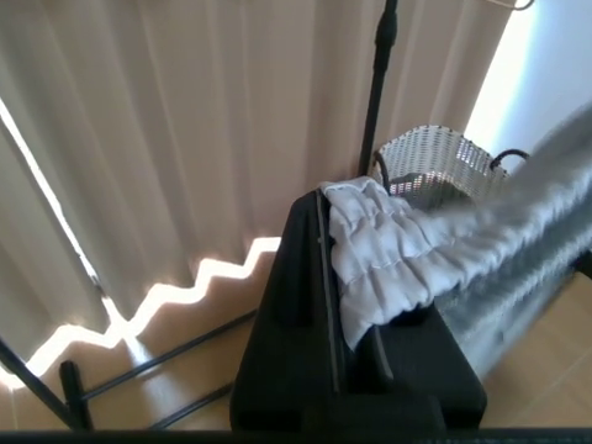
Looking at this photo, what's the depth of the surface at (x=341, y=94) (cm)? Format: JSON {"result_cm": 103}
Does the camera see the surface at (x=72, y=248) from a shorter distance than the surface at (x=490, y=110)? Format: JSON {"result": true}
Quick check: how far is the surface at (x=72, y=248) from the surface at (x=80, y=213) (cm)? Format: JSON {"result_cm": 9}
I'm wondering how far the surface at (x=14, y=213) is from the surface at (x=341, y=94). (Unit: cm) Format: JSON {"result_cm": 78}
Determine whether the surface at (x=80, y=213) is positioned at a distance of less than 40 cm from the camera. Format: JSON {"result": false}
Range to the surface at (x=14, y=213) (cm)? Format: JSON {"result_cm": 79}
Tell me the distance from the camera to the surface at (x=487, y=127). (Unit: cm) Format: JSON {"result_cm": 143}
